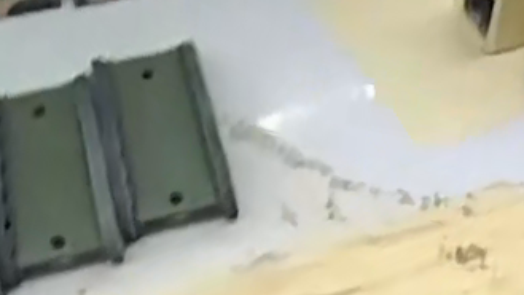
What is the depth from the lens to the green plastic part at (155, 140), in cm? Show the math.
Opposite edges: (143, 55), (181, 225)
True size across the view ≈ 6.8 cm
Size in the image = √((181 - 143)² + (225 - 55)²) = 174 px
Focal length ≈ 960 px
Depth = focal length · true size / size in the image = 960 · 6.8 / 174 = 37.5 cm
